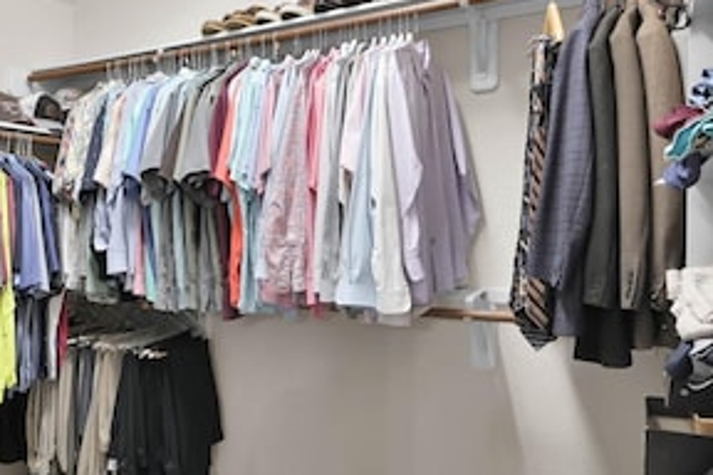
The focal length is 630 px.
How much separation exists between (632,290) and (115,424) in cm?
176

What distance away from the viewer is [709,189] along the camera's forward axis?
149cm

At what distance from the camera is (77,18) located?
9.52ft

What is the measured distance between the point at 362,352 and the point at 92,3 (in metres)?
2.08

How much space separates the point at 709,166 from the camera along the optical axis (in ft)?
4.12

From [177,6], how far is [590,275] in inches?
79.9

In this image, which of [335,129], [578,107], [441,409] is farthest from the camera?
[441,409]

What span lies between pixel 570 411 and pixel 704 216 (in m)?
0.90

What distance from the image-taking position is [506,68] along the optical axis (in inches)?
86.1

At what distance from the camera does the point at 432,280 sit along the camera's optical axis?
193 centimetres

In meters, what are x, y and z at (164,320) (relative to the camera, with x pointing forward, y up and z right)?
(2.73, -0.37, -0.87)

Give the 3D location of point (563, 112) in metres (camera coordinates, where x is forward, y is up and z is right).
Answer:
(1.63, 0.29, 0.45)

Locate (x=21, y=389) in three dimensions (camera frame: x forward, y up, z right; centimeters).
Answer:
(219, -58, -128)

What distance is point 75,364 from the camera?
2.39 m

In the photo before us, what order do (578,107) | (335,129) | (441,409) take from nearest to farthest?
(578,107) → (335,129) → (441,409)

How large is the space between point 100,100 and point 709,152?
191cm

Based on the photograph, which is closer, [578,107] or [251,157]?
[578,107]

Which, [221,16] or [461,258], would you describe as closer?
[461,258]

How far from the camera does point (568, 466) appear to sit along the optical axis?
86.0 inches

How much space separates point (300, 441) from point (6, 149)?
5.61 feet

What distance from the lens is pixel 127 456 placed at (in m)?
2.23

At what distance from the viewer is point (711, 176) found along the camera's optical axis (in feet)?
4.61

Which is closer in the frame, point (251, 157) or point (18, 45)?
point (251, 157)
